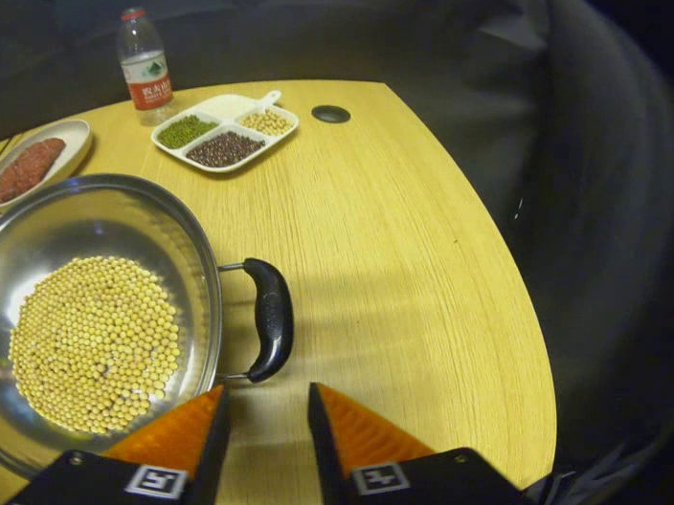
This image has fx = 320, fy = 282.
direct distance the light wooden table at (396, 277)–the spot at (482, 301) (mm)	85
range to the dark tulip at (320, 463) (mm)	Not in this picture
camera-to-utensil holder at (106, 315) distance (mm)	Not in view
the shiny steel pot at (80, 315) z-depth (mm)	174
